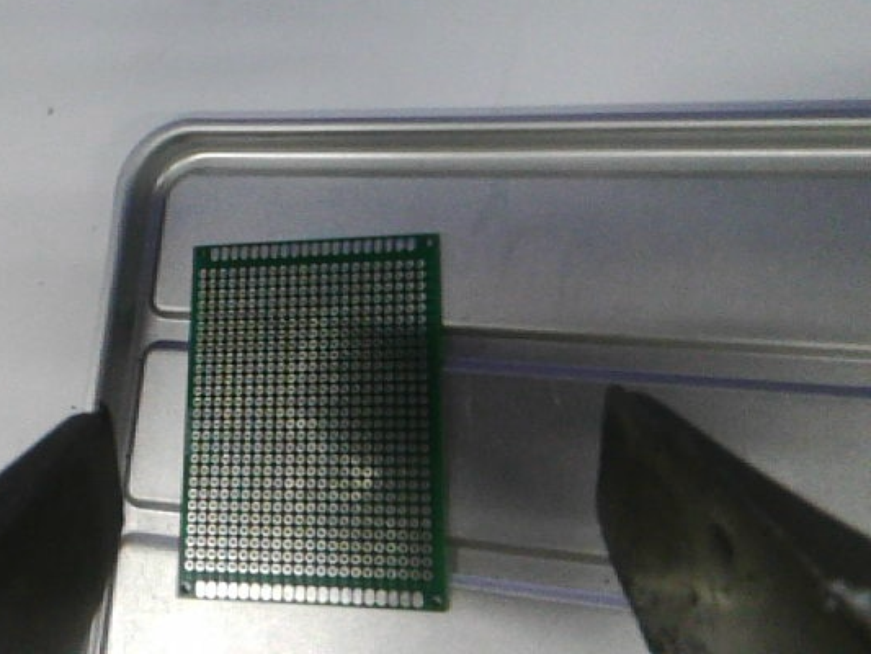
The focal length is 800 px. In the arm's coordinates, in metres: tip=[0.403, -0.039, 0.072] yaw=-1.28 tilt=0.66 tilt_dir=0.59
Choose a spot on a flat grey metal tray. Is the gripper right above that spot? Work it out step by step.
Flat grey metal tray: pixel (477, 141)
Going straight down, the gripper lands at: (427, 461)
Error right in the picture ≈ 0.016 m
Error up in the picture ≈ 0.072 m
Picture right, in the arm's axes = (cos(yaw), sin(yaw)) = (cos(-1.28), sin(-1.28)) = (0.287, -0.958)
Picture up, in the arm's axes = (-sin(yaw), cos(yaw)) = (0.958, 0.287)
Move = error right × picture right + error up × picture up = 0.016 × (0.287, -0.958) + 0.072 × (0.958, 0.287) = (0.074, 0.005) m
Target = tip + move = (0.403, -0.039) + (0.074, 0.005) = (0.477, -0.034) m
Distance to move = √(0.074² + 0.005²) = 0.074 m
Lined up (within 0.02 m)? 0.074 ≥ 0.02, so no
